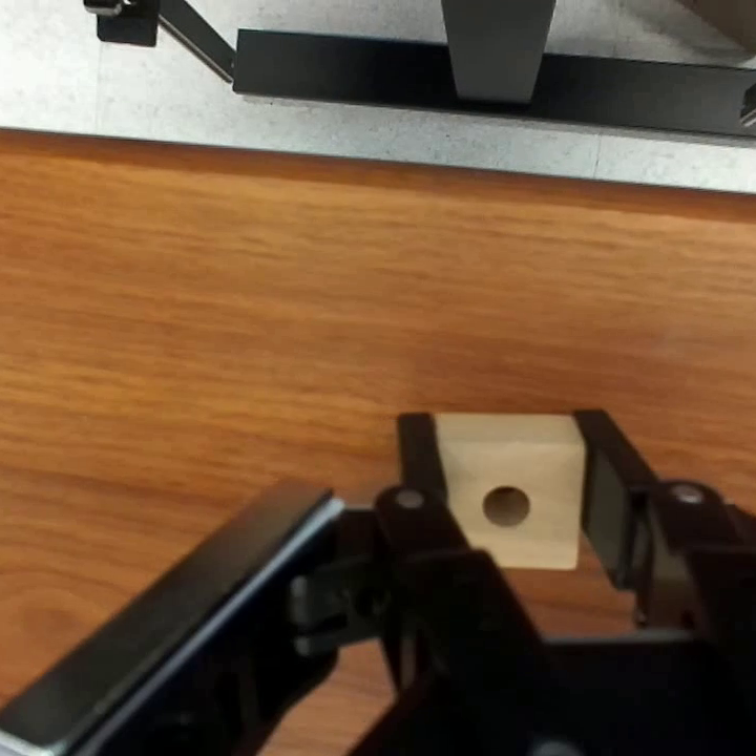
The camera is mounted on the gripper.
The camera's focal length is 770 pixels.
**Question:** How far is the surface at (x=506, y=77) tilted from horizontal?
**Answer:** Roughly 88°

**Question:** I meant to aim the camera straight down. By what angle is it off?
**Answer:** Roughly 12°

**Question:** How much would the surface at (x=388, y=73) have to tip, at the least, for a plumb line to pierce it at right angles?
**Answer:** Roughly 3°

